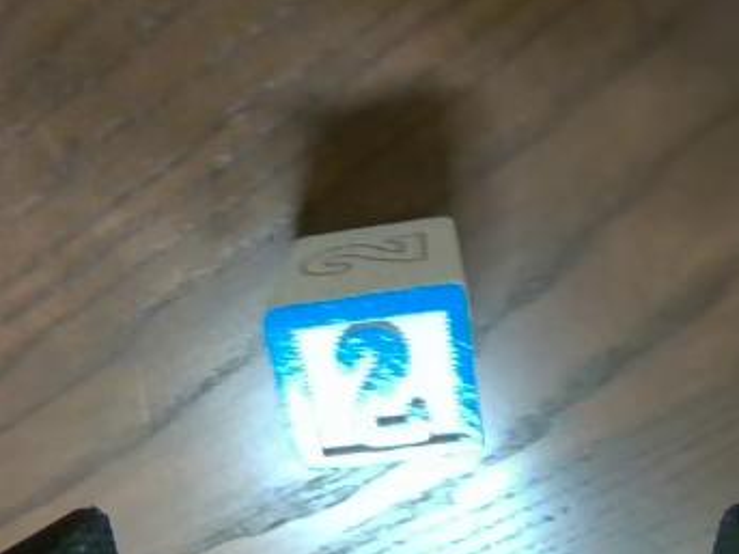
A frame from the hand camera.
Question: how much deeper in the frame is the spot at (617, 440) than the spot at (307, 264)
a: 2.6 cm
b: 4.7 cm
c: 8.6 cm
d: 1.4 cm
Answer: a

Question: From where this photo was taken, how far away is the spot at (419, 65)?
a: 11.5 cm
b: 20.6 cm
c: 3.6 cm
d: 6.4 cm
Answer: a

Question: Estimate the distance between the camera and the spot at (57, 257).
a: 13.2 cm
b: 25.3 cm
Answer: a

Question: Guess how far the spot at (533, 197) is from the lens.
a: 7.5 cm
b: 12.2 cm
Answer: b

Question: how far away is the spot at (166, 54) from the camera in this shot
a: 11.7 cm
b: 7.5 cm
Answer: a

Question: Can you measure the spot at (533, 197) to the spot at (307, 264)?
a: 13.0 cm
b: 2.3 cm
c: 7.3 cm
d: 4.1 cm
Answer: d

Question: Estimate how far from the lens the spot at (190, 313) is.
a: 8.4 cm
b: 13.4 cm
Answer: b

